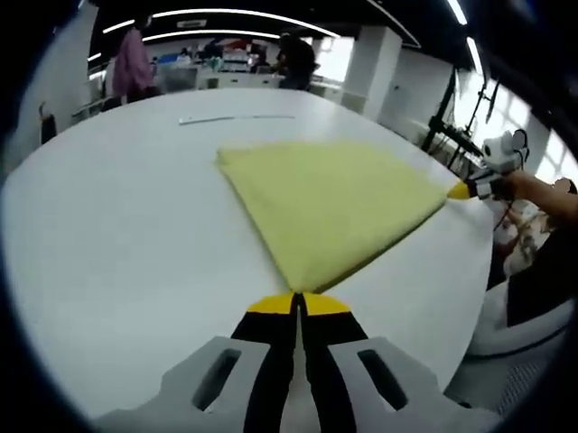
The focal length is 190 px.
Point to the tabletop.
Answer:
(117,226)

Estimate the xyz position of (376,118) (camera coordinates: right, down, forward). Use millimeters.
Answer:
(1918, -2278, 4006)

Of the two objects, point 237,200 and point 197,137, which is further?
point 197,137

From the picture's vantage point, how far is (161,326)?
8.5 cm

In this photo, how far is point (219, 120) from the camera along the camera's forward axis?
0.369 meters

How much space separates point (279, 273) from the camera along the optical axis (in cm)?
13.8

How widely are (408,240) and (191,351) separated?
0.228 meters

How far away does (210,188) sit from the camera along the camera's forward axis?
0.192m

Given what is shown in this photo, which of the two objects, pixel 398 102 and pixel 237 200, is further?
pixel 398 102

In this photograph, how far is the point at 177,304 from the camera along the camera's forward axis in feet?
0.328

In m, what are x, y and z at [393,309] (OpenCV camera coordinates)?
(0.077, 0.079, 0.126)

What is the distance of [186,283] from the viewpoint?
0.372 ft

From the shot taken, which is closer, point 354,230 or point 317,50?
point 354,230

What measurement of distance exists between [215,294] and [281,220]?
8.6 cm

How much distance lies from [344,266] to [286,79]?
242.9 cm

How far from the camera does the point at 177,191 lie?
0.587 ft

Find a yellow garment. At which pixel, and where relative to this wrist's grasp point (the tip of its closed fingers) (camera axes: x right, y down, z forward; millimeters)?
(336, 198), offset (47, -65, 90)

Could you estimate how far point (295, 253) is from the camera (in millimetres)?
147

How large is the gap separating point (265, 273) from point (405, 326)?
0.394ft
